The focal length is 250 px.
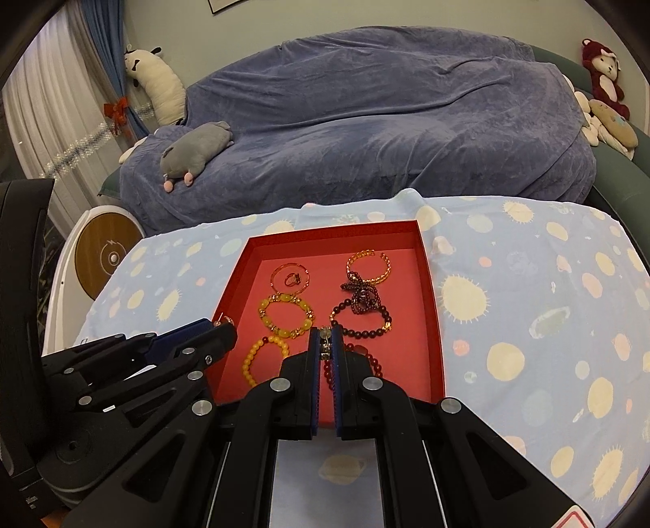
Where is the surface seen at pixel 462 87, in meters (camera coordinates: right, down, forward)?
(0.625, -0.853, 0.795)

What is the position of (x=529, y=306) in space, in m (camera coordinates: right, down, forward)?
(0.248, 0.041, 0.232)

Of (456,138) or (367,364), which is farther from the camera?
(456,138)

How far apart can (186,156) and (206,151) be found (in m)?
0.109

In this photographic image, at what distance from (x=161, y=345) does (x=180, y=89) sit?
193.2 cm

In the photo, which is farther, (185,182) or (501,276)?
(185,182)

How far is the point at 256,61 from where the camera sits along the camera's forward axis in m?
0.998

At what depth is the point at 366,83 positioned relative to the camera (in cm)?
90.7

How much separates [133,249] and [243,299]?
1.709ft

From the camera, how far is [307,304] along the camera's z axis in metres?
0.309

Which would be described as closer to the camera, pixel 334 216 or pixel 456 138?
pixel 334 216

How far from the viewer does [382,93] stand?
0.909 m

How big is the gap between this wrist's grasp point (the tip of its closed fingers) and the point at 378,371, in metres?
0.129

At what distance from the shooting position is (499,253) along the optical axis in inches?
11.70

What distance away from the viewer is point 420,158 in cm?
72.4

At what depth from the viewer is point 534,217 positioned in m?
0.321

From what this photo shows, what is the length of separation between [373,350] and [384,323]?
35 millimetres

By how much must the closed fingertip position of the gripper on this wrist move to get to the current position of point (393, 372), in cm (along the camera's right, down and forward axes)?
(6.5, 6.3, 10.3)

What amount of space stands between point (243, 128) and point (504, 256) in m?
1.371

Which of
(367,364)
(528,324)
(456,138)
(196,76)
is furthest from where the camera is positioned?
(196,76)

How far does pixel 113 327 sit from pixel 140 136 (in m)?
1.544

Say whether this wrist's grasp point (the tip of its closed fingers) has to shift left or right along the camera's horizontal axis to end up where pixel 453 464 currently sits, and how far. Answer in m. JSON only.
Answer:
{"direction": "right", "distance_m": 0.031}

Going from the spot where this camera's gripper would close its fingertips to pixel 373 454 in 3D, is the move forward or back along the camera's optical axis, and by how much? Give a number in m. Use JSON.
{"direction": "forward", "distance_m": 0.052}

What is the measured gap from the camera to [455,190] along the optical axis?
2.504ft

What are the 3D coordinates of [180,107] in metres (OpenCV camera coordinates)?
(-0.999, -1.137, 1.231)

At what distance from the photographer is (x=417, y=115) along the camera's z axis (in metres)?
0.892

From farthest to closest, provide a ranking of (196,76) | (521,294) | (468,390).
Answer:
(196,76) → (521,294) → (468,390)
